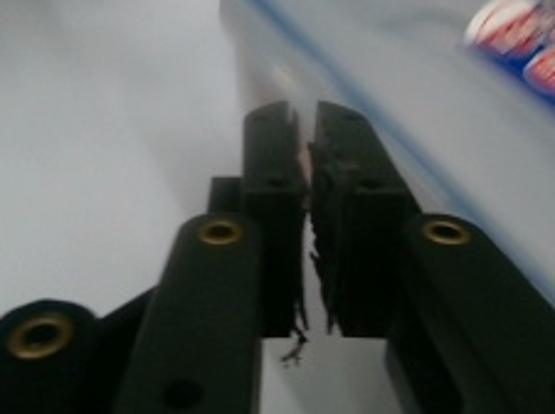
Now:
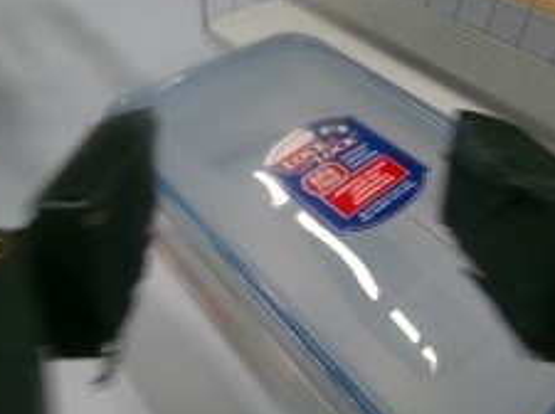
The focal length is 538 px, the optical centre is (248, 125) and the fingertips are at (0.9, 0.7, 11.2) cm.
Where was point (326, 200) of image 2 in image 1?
out of view
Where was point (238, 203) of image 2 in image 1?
[431, 93]
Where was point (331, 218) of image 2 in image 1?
out of view
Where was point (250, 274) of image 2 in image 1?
[463, 204]
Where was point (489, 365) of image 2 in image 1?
out of view
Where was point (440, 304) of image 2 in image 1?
out of view
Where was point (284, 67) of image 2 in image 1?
out of view
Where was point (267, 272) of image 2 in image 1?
[488, 206]
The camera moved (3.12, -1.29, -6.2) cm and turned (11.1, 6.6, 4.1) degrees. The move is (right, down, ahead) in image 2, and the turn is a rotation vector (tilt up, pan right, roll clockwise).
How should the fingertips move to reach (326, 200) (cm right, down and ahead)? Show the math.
Same point in image 1: out of view, so can't triangulate
Estimated depth ≈ 19.0 cm
Right of the camera = (x − centre x) × depth ÷ focal length = (326 − 248) × 19.0 ÷ 538 = 2.8 cm
Down from the camera = (y − centre y) × depth ÷ focal length = (200 − 125) × 19.0 ÷ 538 = 2.6 cm
Offset = (right, down, depth) − fingertips = (2.8, 2.6, 19.0) − (0.9, 0.7, 11.2) = (1.9, 1.9, 7.8) cm
Between the fingers? no
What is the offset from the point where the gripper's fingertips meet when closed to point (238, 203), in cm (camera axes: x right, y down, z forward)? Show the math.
Same point in image 1: (431, 93)
Lens distortion: small
Corrected for the turn = (431, 93) rotated by (-11.1, -6.6, -4.1) degrees = (366, 187)
Disparity in x = 366 − 238 = 128 px
Pixels from centre = 366 − 248 = 118 px
Depth = (focal length × move right − pixels from centre × move ahead) ÷ disparity = (538 × 3.12 − 118 × (-6.2)) ÷ 128 = (1678.56 − (-731.6)) ÷ 128 = 2410.16 ÷ 128 = 18.8 cm
Right of the camera = (x − centre x) × depth ÷ focal length = (238 − 248) × 18.8 ÷ 538 = -0.3 cm
Down from the camera = (y − centre y) × depth ÷ focal length = (203 − 125) × 18.8 ÷ 538 = 2.7 cm
Offset = (right, down, depth) − fingertips = (-0.3, 2.7, 18.8) − (0.9, 0.7, 11.2) = (-1.2, 2.0, 7.6) cm
Between the fingers? no
